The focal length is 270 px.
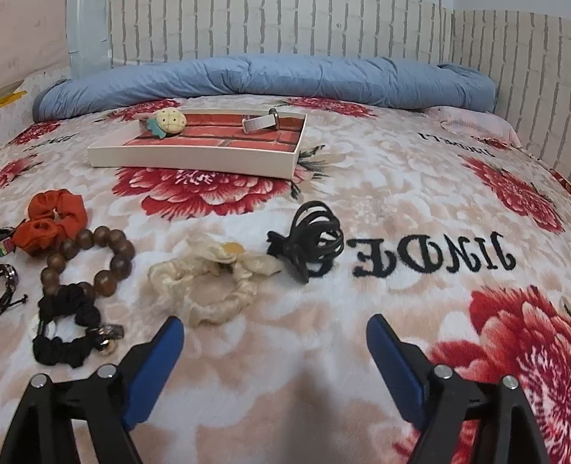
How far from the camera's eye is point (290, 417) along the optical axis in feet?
0.349

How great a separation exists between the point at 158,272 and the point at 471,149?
76.7 cm

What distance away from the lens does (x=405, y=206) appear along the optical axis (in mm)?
281

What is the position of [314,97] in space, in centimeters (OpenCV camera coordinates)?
(10.1, -45.8, 82.3)

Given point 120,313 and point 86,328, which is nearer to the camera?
point 86,328

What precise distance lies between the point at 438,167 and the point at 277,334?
0.406m

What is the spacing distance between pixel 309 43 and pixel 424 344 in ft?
4.403

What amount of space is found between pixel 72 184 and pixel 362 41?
1346 mm

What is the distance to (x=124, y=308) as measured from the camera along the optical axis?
153 mm

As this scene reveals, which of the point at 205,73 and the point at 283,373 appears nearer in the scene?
the point at 283,373

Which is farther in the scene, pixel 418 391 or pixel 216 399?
pixel 216 399

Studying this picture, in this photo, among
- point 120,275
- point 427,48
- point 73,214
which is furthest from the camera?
point 427,48

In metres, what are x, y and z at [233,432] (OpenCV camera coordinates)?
(-0.023, 0.093, 0.097)

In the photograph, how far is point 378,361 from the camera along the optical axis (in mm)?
96

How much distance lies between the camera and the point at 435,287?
18.5cm

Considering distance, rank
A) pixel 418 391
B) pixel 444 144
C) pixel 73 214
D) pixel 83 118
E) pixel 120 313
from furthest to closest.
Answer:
pixel 83 118 → pixel 444 144 → pixel 73 214 → pixel 120 313 → pixel 418 391

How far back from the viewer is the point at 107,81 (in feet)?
2.409

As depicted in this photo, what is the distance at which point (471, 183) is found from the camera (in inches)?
14.54

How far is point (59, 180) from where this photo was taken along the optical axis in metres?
0.294

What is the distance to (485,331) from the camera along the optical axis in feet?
0.471

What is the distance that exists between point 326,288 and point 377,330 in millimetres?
83

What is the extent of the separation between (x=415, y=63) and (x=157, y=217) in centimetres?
108.1

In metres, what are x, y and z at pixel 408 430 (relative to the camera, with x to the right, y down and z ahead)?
(0.065, 0.101, 0.098)
